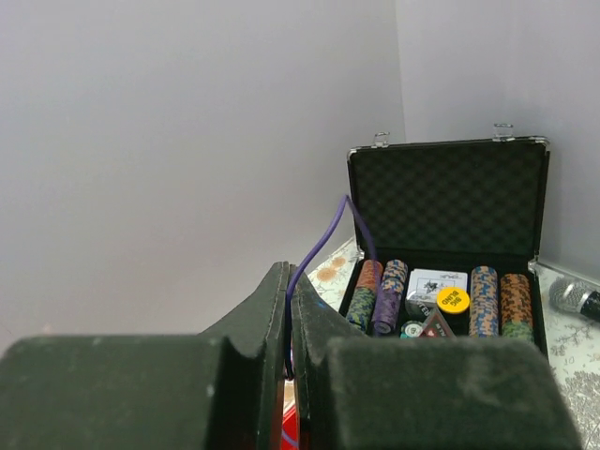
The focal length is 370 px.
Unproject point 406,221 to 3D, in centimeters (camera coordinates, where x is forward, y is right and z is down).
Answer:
(66.1, 20.4, -1.2)

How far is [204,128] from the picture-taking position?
1.746 feet

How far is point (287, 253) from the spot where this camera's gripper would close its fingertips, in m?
0.580

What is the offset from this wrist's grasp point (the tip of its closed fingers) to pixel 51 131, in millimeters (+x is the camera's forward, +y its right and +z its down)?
(273, -279, -130)

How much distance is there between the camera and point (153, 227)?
0.541 meters

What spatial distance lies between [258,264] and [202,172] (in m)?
0.218

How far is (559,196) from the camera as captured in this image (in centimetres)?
58.8

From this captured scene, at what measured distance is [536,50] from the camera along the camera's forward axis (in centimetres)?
50.3

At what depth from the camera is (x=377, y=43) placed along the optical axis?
66.5cm

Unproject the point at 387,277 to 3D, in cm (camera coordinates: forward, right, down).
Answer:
(64.4, 16.7, 8.7)

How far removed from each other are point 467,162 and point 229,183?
37.4cm

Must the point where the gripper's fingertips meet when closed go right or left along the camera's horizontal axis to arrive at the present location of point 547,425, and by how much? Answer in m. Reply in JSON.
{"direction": "right", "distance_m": 0.022}

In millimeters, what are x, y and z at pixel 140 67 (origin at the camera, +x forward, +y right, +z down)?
(453, -189, -200)

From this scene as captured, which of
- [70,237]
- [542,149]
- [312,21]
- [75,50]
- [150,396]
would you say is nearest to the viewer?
[150,396]

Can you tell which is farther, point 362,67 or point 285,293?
point 362,67

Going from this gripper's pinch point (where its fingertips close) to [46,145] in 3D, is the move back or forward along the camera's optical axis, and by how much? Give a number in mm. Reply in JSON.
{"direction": "forward", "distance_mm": 275}

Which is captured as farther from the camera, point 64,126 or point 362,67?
point 362,67

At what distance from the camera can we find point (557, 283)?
549mm

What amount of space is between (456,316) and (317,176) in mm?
340

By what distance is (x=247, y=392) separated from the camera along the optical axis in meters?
0.047

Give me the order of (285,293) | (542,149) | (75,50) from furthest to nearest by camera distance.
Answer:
1. (542,149)
2. (75,50)
3. (285,293)

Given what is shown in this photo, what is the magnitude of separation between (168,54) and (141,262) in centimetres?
29.4

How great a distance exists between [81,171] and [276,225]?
1.095 ft

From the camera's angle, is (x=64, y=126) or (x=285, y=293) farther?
(x=64, y=126)

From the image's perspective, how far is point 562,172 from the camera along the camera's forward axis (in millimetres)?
564

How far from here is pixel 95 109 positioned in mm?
440

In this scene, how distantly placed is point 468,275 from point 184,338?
2.188ft
